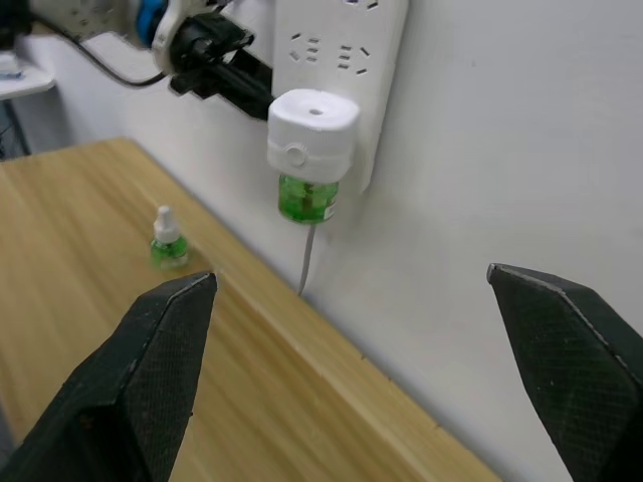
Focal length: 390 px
A graduated filter darkens the photo progressively toward its top edge. Which of the white cap at pixel (311, 123) or the small green bottle at pixel (306, 203) gets darkened more?
A: the small green bottle
B: the white cap
B
After applying np.flipud to the image, which would appear higher, the small green bottle at pixel (306, 203) or the white cap at pixel (311, 123)?
A: the white cap
B: the small green bottle
B
